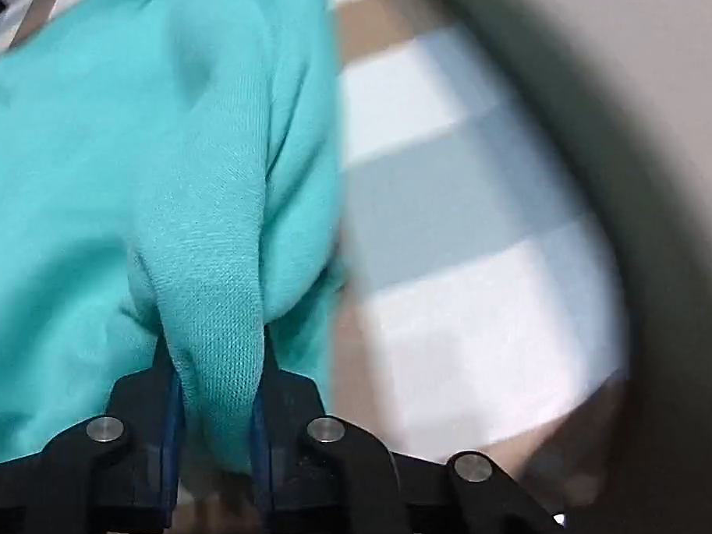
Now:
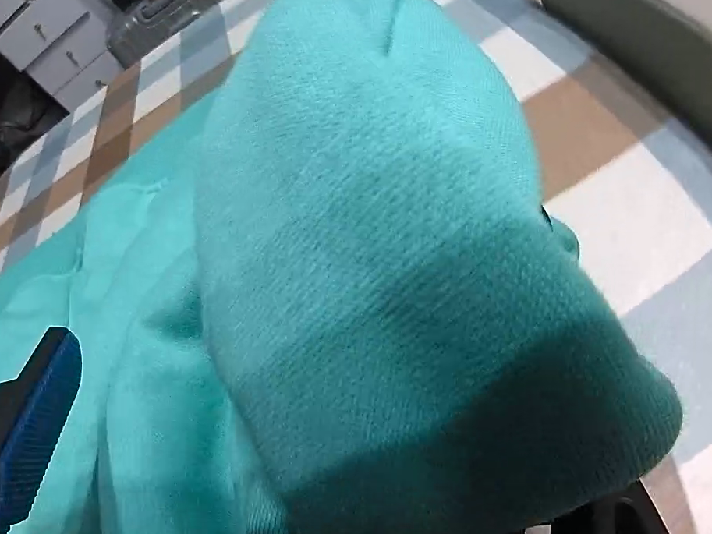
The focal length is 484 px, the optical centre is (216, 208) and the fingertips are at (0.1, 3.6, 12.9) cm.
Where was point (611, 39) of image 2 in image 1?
out of view
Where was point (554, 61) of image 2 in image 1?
out of view
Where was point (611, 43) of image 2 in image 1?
out of view
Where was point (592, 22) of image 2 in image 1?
out of view
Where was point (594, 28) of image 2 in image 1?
out of view
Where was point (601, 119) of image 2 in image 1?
[393, 22]
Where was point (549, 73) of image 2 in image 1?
out of view
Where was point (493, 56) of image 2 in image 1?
out of view
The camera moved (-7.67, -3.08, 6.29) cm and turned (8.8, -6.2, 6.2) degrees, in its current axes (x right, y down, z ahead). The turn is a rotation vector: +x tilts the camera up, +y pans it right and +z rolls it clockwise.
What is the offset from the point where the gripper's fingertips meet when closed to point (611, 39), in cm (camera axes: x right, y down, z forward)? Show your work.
Same point in image 1: out of view, so can't triangulate
Estimated depth ≈ 18.5 cm
Right of the camera ≈ 21.6 cm
Down from the camera ≈ -9.2 cm
From the fingertips = (right, down, depth) - fingertips = (21.6, -9.2, 18.5) - (0.1, 3.6, 12.9) = (21.5, -12.8, 5.6) cm
Between the fingers? no
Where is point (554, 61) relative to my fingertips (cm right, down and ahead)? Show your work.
Same point in image 1: out of view, so can't triangulate
Estimated depth ≈ 22.1 cm
Right of the camera ≈ 19.7 cm
Down from the camera ≈ -8.5 cm
From the fingertips = (right, down, depth) - fingertips = (19.7, -8.5, 22.1) - (0.1, 3.6, 12.9) = (19.6, -12.1, 9.2) cm
Between the fingers? no
